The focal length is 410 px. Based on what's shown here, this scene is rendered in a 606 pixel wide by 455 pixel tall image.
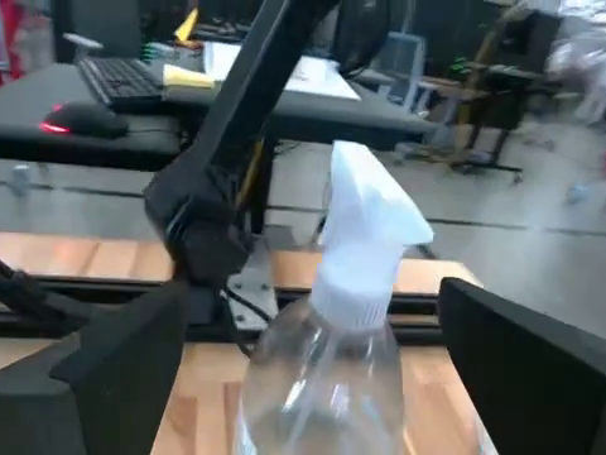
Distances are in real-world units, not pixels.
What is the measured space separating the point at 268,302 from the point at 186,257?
0.127 metres

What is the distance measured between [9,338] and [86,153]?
1.079ft

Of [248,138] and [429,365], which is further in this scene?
[429,365]

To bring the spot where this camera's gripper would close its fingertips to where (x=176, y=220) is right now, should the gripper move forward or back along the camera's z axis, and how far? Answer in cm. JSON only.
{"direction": "forward", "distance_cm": 21.8}

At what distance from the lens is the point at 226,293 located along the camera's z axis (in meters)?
0.427

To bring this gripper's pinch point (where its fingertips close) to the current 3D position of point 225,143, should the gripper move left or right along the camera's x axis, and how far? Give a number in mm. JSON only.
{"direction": "left", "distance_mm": 69}

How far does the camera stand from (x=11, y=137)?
1.863ft

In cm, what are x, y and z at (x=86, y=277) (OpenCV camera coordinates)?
(-22.7, 5.2, 41.7)

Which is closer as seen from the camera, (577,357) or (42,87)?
(577,357)

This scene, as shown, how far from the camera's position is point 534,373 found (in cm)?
7.5

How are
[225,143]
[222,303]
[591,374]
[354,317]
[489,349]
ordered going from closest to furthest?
[591,374]
[489,349]
[354,317]
[225,143]
[222,303]

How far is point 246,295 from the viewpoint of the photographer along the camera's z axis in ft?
1.454

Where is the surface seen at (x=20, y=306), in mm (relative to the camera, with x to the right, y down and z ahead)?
(-244, 68, 340)

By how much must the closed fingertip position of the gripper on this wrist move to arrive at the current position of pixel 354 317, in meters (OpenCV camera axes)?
(0.015, 0.016, 0.051)

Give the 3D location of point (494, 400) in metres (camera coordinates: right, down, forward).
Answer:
(0.039, 0.035, 0.086)

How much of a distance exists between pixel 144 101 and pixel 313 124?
0.304 metres

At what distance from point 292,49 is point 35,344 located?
0.338 m

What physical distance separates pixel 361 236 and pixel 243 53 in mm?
246

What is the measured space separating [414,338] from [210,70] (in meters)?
0.562

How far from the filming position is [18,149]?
22.86 inches

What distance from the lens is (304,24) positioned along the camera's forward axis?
322 mm

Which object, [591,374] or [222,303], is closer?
[591,374]

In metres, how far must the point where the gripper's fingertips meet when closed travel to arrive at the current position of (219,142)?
0.253

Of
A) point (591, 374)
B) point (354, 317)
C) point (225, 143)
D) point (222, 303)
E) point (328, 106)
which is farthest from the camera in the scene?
point (328, 106)

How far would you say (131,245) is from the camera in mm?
510

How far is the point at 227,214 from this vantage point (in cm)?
35.0

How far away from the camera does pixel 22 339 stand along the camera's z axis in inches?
13.94
